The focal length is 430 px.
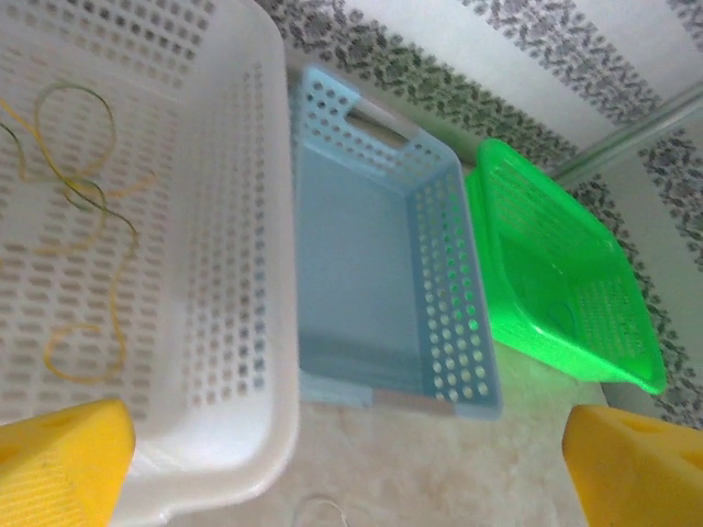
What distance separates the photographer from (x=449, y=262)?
0.450 meters

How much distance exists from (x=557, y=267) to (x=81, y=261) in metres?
0.691

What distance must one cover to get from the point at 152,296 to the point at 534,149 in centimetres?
68.3

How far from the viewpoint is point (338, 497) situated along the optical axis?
1.071 ft

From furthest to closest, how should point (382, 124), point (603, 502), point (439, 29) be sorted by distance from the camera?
point (439, 29), point (382, 124), point (603, 502)

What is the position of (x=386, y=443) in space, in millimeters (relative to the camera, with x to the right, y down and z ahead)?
(36, 153, 374)

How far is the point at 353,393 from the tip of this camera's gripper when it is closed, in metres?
0.182

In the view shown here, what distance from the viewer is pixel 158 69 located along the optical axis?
1.153ft

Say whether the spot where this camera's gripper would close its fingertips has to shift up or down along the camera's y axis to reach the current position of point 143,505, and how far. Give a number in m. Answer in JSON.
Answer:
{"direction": "down", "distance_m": 0.056}

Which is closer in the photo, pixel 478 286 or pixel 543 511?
pixel 478 286

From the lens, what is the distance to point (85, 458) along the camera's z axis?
3.12 inches

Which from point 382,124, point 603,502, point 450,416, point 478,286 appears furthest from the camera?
point 382,124

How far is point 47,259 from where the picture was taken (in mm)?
263

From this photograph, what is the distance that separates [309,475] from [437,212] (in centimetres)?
30.2

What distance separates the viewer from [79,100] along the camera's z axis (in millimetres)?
318

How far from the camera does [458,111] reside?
2.033 ft

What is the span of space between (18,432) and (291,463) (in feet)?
0.873

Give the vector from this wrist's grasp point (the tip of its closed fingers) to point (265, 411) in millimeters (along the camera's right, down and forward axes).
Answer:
(-40, 38, 122)

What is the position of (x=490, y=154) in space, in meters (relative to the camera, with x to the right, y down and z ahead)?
(0.183, -0.141, 0.538)

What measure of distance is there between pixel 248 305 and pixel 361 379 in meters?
0.169

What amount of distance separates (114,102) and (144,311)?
172mm

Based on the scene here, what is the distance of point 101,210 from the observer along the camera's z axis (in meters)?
0.294

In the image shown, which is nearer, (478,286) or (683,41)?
(478,286)

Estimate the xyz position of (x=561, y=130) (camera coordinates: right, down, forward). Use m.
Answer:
(0.359, -0.226, 0.708)

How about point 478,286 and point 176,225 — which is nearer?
point 176,225

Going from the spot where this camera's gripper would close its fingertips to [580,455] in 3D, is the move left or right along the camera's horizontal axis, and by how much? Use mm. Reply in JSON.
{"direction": "right", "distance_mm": 49}

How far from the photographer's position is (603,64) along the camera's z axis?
584 millimetres
